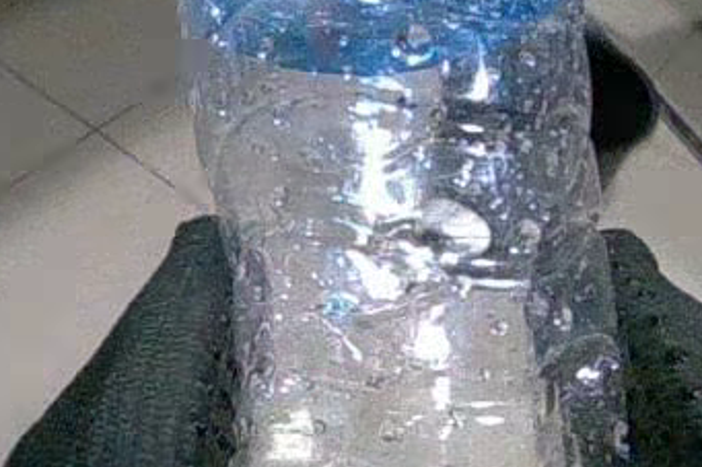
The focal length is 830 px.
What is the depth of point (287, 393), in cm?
8.0
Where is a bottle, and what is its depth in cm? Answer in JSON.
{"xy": [392, 122], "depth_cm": 8.3}
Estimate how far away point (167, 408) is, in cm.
6.7
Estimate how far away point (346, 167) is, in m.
0.083
